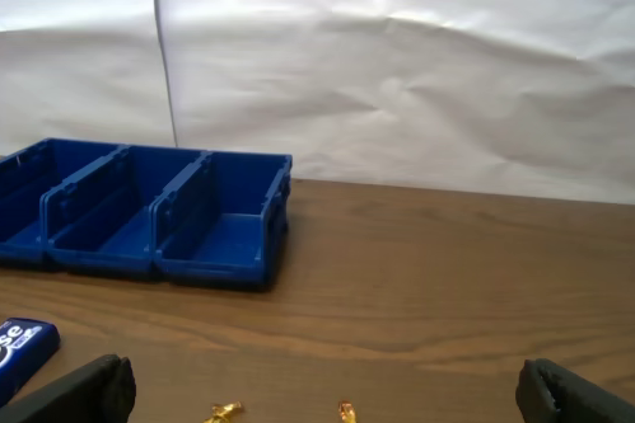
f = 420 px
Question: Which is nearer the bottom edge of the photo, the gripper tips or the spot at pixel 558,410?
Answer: the spot at pixel 558,410

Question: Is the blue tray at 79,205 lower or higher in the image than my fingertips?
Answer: higher

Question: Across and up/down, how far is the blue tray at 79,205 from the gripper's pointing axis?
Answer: left by 9.6 inches, then down by 3.6 inches

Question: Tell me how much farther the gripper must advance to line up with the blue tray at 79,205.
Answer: about 11.2 inches

